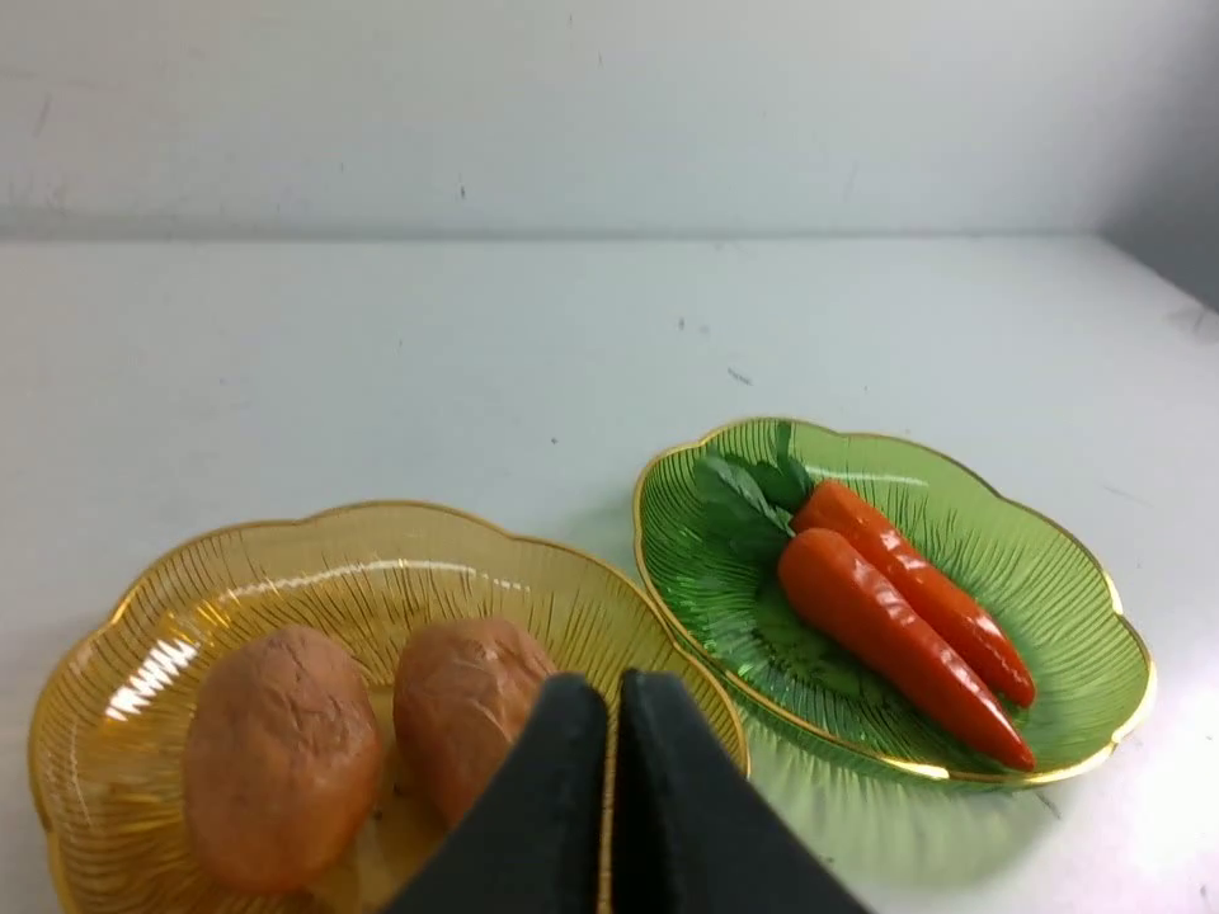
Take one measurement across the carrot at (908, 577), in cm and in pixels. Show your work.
Actual size: about 13.1 cm
Edge pixels: (809, 498), (1030, 674)
Size in the image = sqrt((1030 - 809)^2 + (674 - 498)^2) = 283 px
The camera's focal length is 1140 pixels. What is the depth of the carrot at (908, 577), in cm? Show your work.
Depth = focal length * actual size / size in the image = 1140 * 13.1 / 283 = 52.8 cm
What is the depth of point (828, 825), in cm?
47.1
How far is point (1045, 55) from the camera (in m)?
0.90
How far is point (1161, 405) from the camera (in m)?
0.86
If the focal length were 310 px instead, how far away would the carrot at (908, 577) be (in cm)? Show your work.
Depth = focal length * actual size / size in the image = 310 * 13.1 / 283 = 14.3 cm
